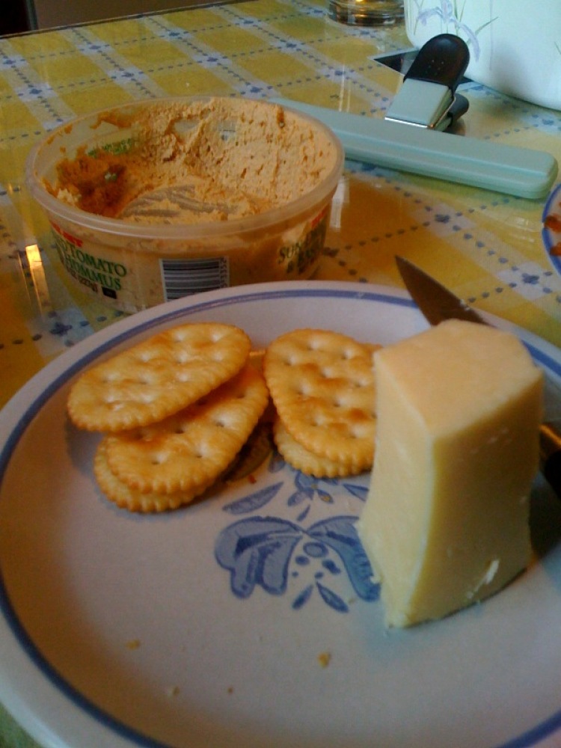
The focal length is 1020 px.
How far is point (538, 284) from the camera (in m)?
0.370
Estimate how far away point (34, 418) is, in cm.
28.8
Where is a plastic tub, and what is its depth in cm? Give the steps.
Pixel: (179, 247)
Edge pixels: (46, 213), (327, 224)
Span in the image = sqrt((327 - 46)^2 + (224 - 213)^2) = 281 px
Actual span ≈ 9.3 cm
Distance from the camera = focal length * actual span / span in the image = 1020 * 9.3 / 281 = 33.8 cm
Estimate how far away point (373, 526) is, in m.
0.270
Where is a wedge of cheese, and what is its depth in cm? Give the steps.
Pixel: (451, 468)
Edge pixels: (428, 618), (471, 322)
Span in the image = sqrt((471 - 428)^2 + (618 - 322)^2) = 299 px
Actual span ≈ 7.3 cm
Distance from the camera = focal length * actual span / span in the image = 1020 * 7.3 / 299 = 24.9 cm
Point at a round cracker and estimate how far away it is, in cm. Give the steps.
Pixel: (157, 376)
Edge pixels: (70, 415), (247, 337)
Span in the image = sqrt((247 - 70)^2 + (415 - 337)^2) = 193 px
Actual span ≈ 5.6 cm
Distance from the camera = focal length * actual span / span in the image = 1020 * 5.6 / 193 = 29.6 cm
